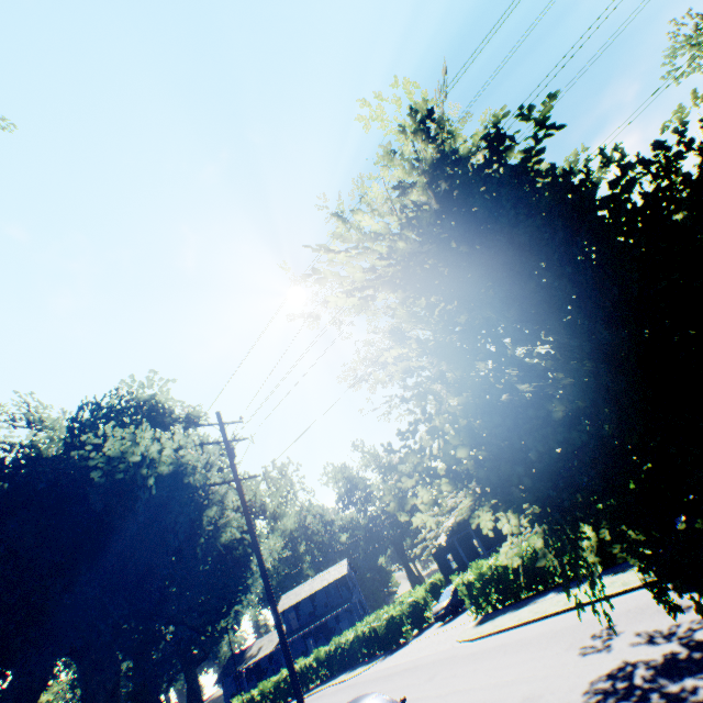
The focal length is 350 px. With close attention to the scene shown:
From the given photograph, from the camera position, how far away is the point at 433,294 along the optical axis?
334cm

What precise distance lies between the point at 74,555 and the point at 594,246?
24693mm

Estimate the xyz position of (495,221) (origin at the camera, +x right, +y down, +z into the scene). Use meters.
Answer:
(1.38, -1.24, 3.36)

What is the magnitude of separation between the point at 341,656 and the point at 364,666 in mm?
6381

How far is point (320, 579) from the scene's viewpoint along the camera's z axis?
2099 inches

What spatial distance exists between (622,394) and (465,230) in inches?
77.2

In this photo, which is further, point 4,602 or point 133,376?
point 133,376

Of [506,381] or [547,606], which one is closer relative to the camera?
[506,381]

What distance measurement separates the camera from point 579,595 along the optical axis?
13.7m

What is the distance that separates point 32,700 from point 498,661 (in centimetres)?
2137

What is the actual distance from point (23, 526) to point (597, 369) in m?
22.7

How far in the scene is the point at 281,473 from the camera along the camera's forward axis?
30156 millimetres

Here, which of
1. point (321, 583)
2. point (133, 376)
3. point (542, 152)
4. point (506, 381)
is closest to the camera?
point (506, 381)

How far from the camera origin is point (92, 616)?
18.3 m

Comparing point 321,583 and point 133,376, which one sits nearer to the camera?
point 133,376

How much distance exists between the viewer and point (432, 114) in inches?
139

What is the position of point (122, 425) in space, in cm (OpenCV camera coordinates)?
(-1887, 611, 2897)

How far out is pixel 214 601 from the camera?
25000 mm

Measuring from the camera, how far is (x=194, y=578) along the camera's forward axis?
81.9 ft

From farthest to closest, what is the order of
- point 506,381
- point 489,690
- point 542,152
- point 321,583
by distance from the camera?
point 321,583 → point 489,690 → point 542,152 → point 506,381

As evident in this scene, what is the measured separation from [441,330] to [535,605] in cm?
1878

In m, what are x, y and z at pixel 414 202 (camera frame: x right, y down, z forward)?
(0.63, -1.49, 3.51)

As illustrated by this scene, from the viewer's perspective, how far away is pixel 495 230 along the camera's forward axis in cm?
308
